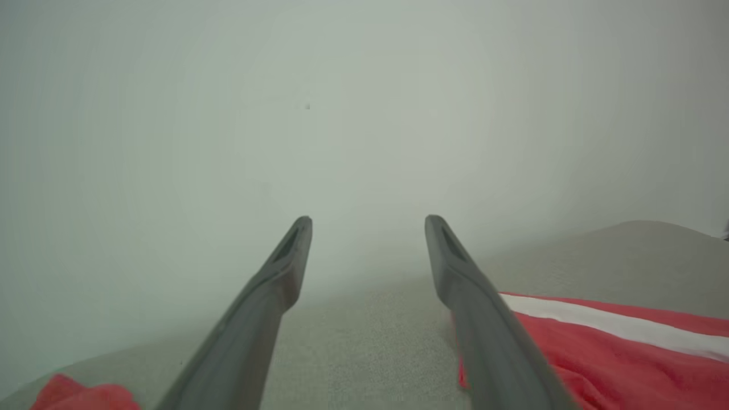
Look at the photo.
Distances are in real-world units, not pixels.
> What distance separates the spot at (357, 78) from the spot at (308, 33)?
9.0 cm
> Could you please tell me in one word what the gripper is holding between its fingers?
Nothing
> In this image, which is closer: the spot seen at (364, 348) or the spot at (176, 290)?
the spot seen at (364, 348)
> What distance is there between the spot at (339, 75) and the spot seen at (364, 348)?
37.3 cm
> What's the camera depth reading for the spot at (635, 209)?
66.3 cm
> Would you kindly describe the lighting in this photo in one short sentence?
The lighting is soft and rather dim, with a slight greenish tint.
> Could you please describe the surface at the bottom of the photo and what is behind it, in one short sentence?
There is a plain grey surface with a pale, bare backdrop behind it.
